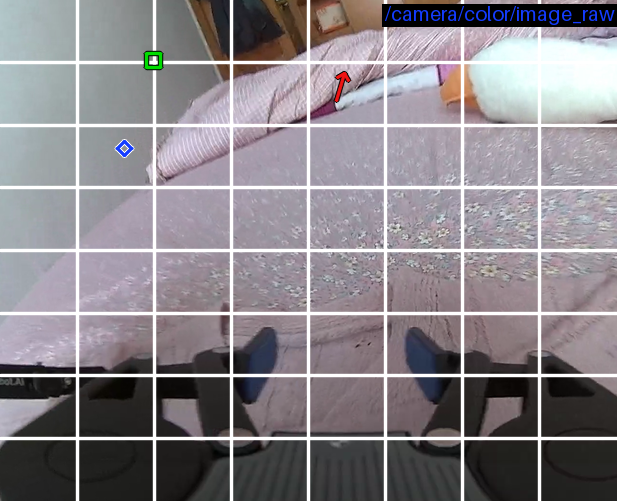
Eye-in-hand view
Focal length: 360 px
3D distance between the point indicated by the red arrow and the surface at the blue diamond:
1790 mm
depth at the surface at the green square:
2317 mm
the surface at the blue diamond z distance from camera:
2045 mm
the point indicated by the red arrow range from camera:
823 mm
